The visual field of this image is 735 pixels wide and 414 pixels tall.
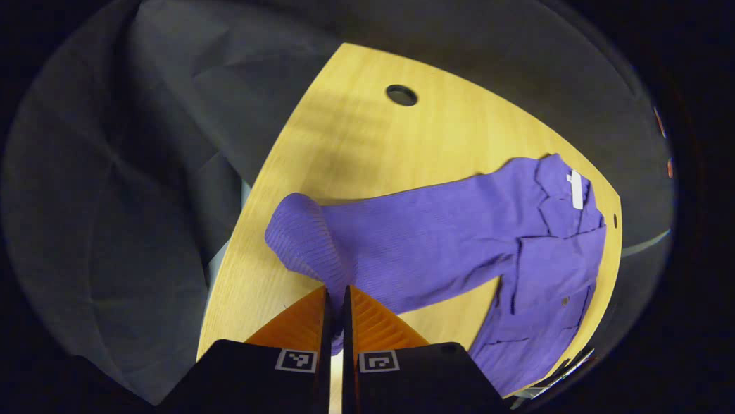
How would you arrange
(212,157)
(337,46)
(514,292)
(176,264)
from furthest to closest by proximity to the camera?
(212,157) → (176,264) → (337,46) → (514,292)

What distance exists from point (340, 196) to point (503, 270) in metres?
0.250

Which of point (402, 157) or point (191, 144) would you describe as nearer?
point (402, 157)

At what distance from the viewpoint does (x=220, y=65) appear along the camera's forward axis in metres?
0.339

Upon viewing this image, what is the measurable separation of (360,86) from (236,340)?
42.8 cm

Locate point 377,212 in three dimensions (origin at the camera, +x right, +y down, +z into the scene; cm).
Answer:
(1.2, 0.7, 25.2)

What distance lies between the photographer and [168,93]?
0.313 metres

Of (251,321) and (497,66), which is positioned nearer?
(251,321)

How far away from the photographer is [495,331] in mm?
241

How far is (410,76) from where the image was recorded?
0.340 metres

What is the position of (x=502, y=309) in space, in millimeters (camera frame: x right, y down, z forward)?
(201, 165, 251)

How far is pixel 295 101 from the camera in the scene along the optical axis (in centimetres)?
48.2

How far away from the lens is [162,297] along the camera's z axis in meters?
0.373

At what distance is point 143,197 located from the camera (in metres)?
0.304

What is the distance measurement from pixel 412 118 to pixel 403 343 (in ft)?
1.043

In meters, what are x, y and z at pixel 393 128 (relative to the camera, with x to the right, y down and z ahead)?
(0.039, -0.124, 0.296)

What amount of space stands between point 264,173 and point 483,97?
434mm

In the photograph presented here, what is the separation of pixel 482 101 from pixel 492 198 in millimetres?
230

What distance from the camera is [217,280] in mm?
192

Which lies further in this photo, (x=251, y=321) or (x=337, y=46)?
(x=337, y=46)

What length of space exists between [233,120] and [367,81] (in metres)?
0.384

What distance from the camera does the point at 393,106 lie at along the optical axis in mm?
309

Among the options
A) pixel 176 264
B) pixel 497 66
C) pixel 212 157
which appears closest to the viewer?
pixel 497 66
